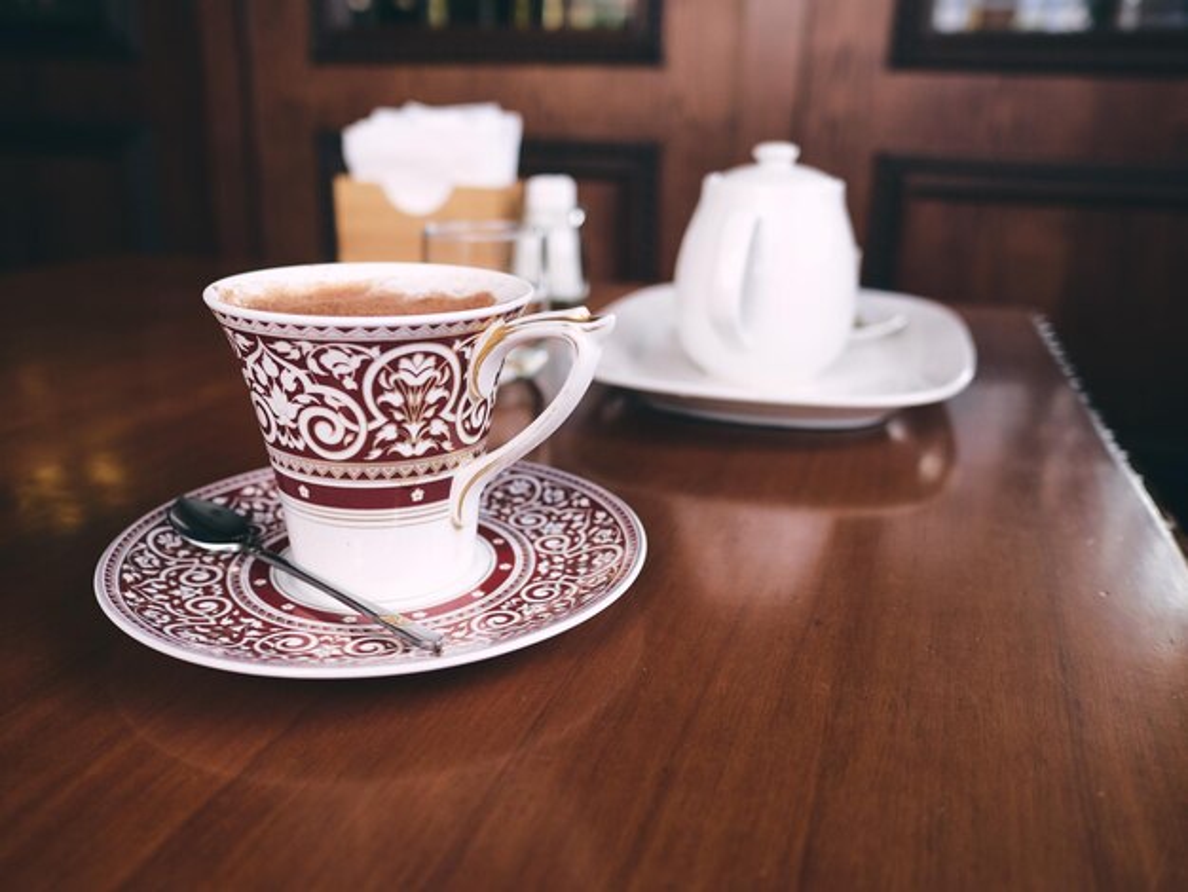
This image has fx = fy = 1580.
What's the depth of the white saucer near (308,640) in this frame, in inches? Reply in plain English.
16.4 in.

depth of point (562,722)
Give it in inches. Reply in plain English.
Maybe 16.0 in.

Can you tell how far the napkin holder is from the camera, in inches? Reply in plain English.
31.4 in.

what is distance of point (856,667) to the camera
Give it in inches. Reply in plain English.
Its depth is about 17.0 in.

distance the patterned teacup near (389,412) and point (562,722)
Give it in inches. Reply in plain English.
Looks like 3.8 in.

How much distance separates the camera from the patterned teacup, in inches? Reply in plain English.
16.9 in from the camera.

